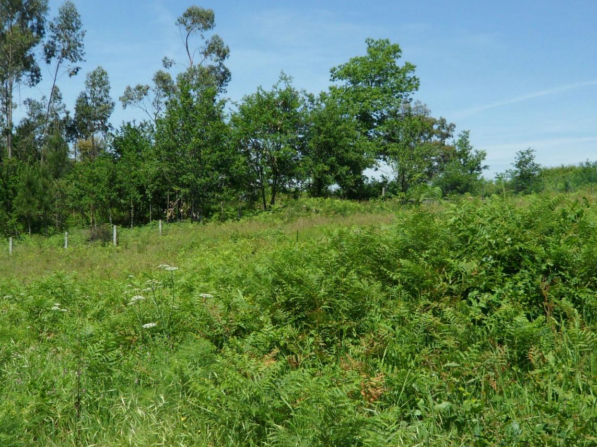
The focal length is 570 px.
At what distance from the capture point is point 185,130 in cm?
3588

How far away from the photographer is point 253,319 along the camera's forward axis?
5.66 meters

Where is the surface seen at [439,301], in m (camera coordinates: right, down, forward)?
(1.33, 0.73, 5.23)

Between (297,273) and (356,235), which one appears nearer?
(297,273)

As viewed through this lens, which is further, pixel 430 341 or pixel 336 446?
pixel 430 341

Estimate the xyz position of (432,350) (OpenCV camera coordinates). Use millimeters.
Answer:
(1107, 1044, 4560)

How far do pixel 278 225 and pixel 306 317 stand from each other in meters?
13.8

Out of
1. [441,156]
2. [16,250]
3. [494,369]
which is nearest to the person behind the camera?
[494,369]

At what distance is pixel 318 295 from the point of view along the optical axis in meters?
5.67

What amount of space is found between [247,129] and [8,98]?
2289 cm

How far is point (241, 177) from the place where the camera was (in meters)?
38.1

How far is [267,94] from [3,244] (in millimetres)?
18391

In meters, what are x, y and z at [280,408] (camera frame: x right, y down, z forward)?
(-0.12, 1.27, 3.87)

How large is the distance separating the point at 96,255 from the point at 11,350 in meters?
14.0

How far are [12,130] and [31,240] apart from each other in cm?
1929

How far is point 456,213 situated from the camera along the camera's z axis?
6299mm

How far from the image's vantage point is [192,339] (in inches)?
219

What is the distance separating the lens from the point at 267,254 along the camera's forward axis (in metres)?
10.2

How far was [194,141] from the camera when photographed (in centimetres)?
3531

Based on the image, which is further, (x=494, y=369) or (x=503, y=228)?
(x=503, y=228)

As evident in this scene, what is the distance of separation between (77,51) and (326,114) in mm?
24254

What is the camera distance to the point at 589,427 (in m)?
3.35

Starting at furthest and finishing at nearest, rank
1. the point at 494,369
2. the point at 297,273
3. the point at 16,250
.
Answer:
1. the point at 16,250
2. the point at 297,273
3. the point at 494,369
